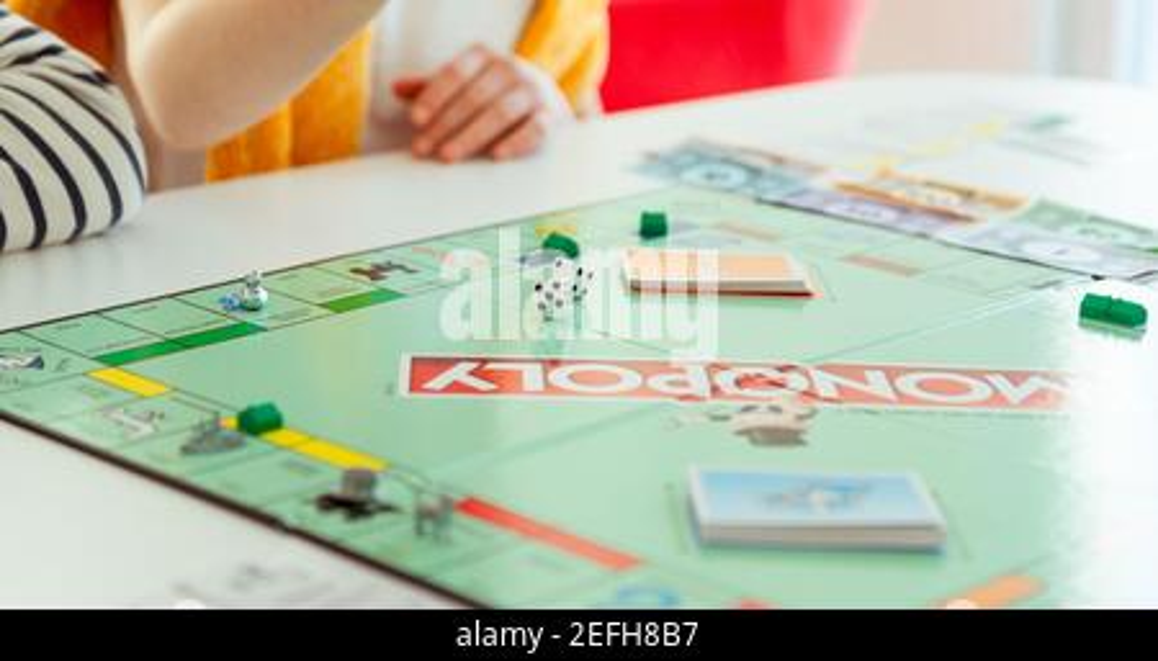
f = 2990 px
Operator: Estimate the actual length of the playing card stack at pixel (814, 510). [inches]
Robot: Around 3.5 in, longest side.
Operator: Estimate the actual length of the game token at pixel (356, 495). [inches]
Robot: Around 1.1 in, longest side.
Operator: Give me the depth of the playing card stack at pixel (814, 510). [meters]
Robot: Estimated at 1.074 m.
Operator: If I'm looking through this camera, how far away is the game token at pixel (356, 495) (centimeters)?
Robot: I'd say 109.2 cm.
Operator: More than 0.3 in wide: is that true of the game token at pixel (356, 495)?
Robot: Yes
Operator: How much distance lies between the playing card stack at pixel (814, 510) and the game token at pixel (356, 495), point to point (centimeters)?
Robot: They're about 16.7 cm apart.
